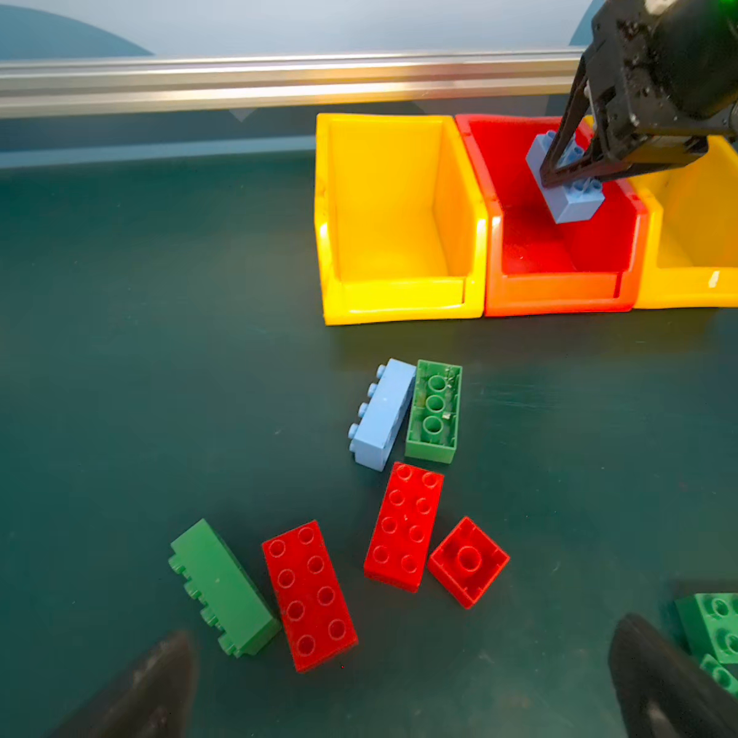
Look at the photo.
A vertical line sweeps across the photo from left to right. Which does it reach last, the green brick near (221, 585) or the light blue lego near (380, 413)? the light blue lego
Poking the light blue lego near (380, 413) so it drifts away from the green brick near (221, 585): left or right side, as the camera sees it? left
